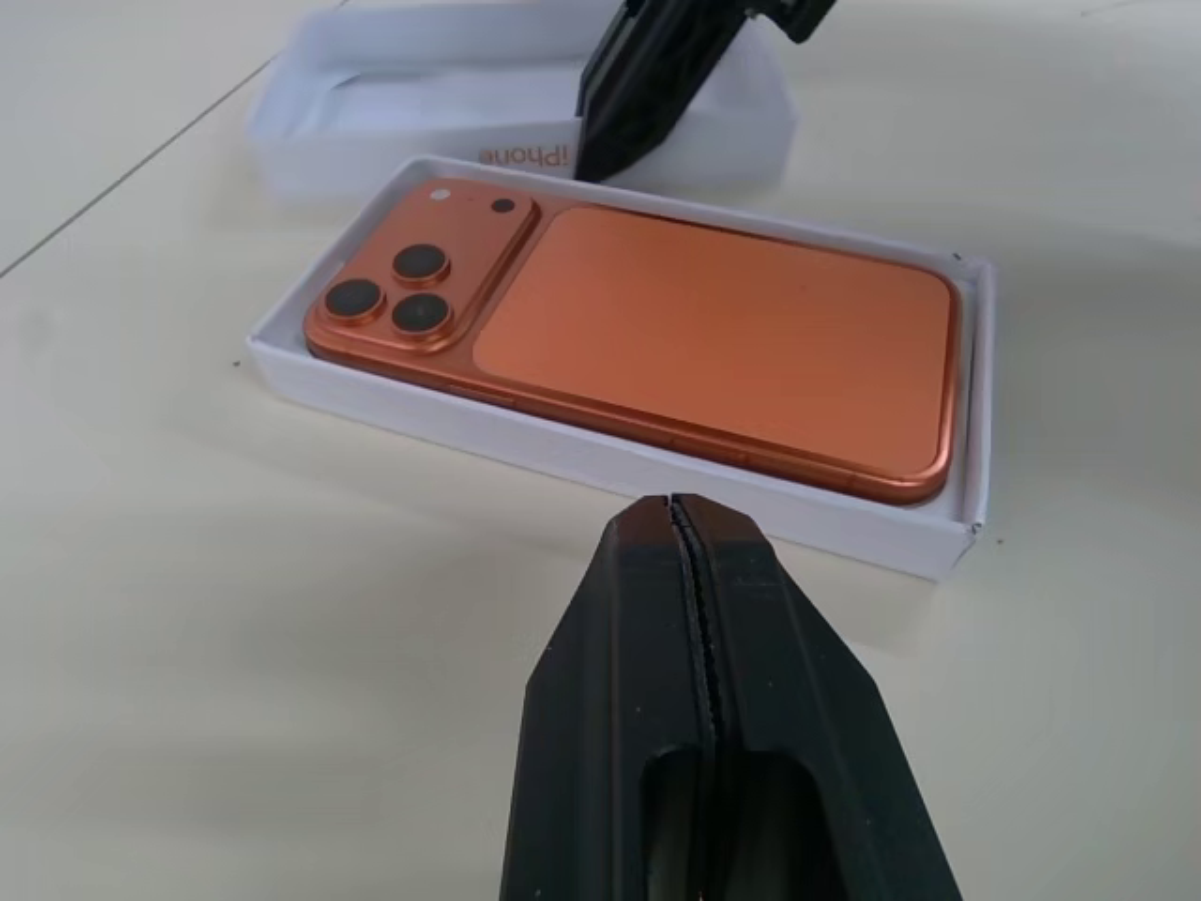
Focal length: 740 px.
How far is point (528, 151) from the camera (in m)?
0.238
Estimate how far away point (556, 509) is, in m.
0.173
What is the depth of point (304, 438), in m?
0.189
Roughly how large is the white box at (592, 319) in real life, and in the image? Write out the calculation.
Real size ≈ 17.8 cm
Edge pixels: (332, 247), (990, 429)
Size in the image = √((990 - 332)² + (429 - 247)²) = 683 px
